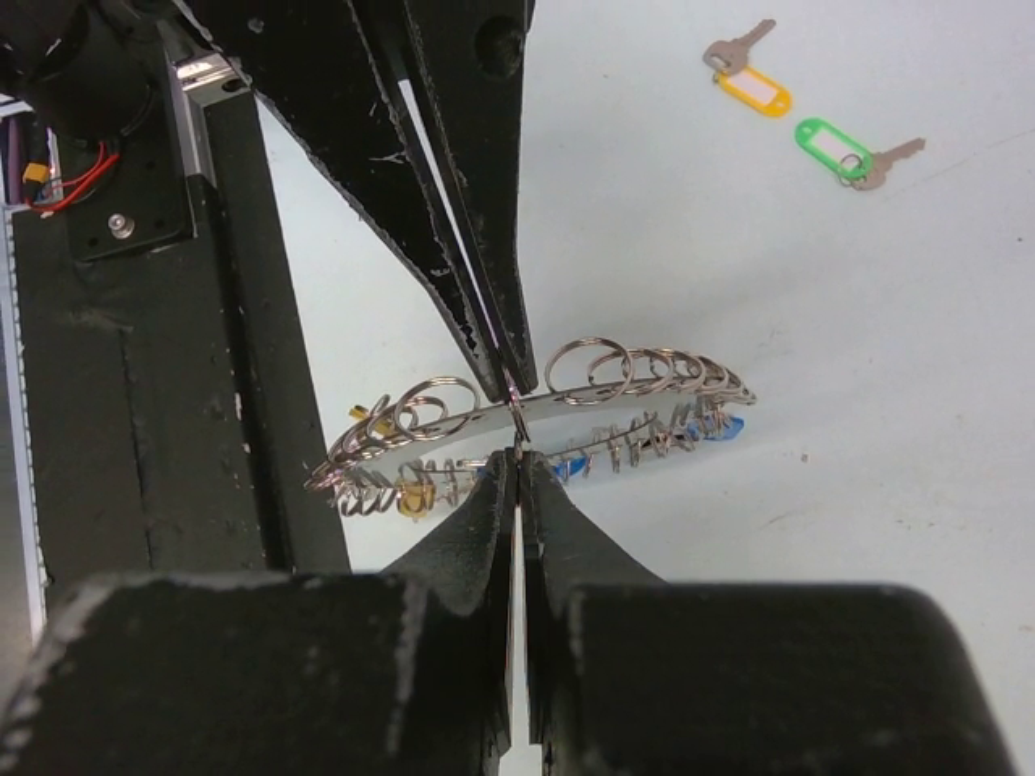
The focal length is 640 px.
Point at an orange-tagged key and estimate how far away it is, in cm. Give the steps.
Position in the image: (756, 89)
Edge pixels: (732, 75), (788, 110)
Apparent size = sqrt((788 - 732)^2 + (110 - 75)^2) = 66 px
Physical size: about 4.1 cm
Depth = focal length * physical size / apparent size = 640 * 4.1 / 66 = 39.8 cm
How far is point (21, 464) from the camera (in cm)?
35.1
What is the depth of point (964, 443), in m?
0.335
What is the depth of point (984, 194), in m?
0.365
